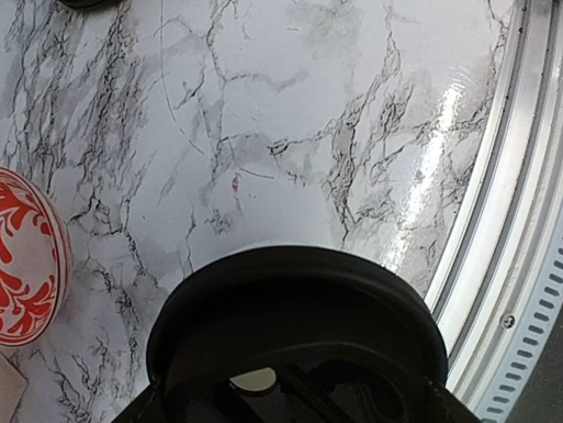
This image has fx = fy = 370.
Estimate the distance from the camera to the spot at pixel column 370, row 356. In m, please. Format: JSON
=> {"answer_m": 0.076}
What's the distance to the spot at pixel column 62, row 212 from the camera position in m? Format: JSON
=> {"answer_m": 0.241}
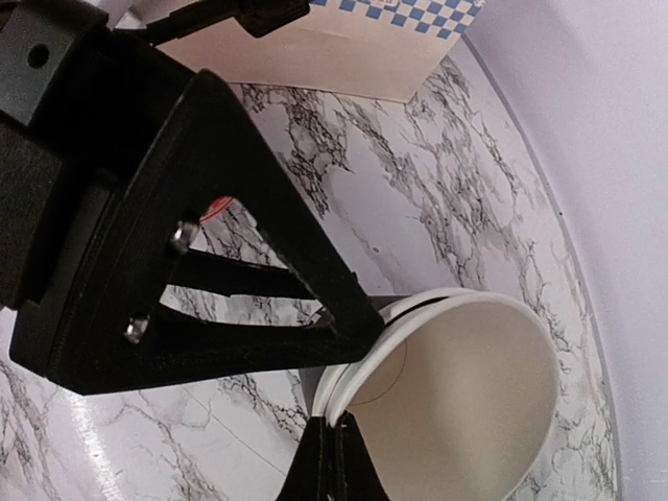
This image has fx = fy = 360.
Estimate the distance from the camera to the spot at pixel column 612, row 401. In m, please. Format: JSON
=> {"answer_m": 0.374}
What's the distance to the spot at pixel column 350, row 385 from the camera position in m? Format: JSON
=> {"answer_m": 0.091}
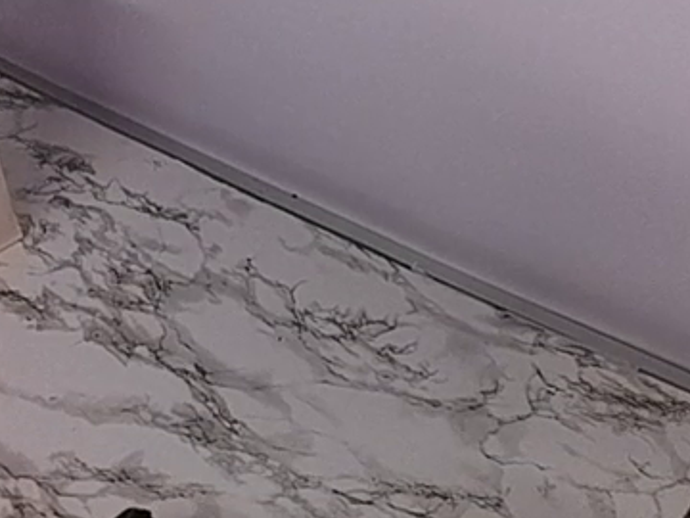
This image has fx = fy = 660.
Estimate the distance from the camera to the spot at pixel column 558, row 142. In m, please. Format: JSON
=> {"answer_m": 0.497}
What's the distance to the spot at pixel column 175, row 127 from the camera position in m? Format: JSON
=> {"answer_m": 0.718}
